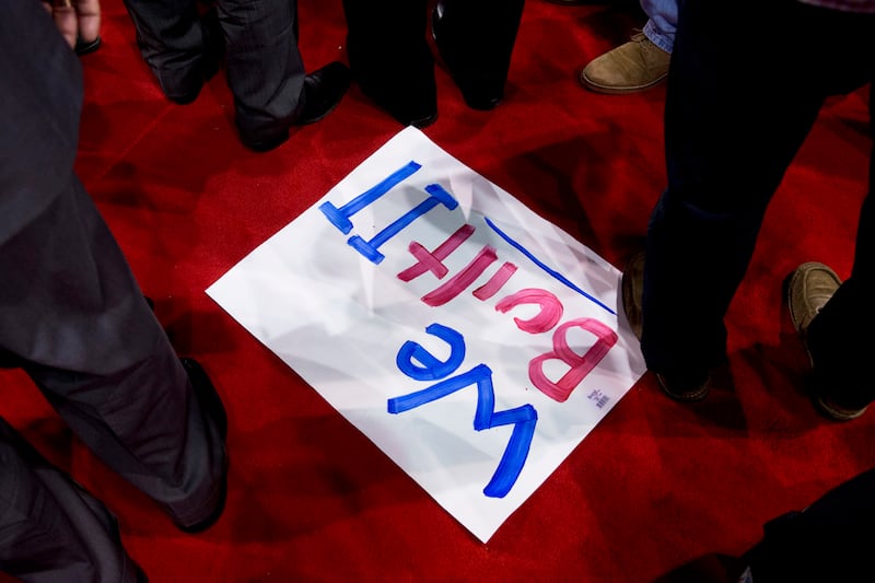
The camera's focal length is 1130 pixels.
Input: Need the black shoe at pixel <220, 422>'s length. No need to be exact. Tell me briefly.
Output: 0.3 m, roughly.
Input: I'm about to grab the tan suede shoe at pixel <802, 315>. How wide is it? No need to be exact. Tell me briefly.
Output: 0.1 m, roughly.
Input: What's the actual width across the white poster board sign at pixel <443, 325>? No need to be exact. Tell me briefly.
Output: Best guess: 0.6 m.
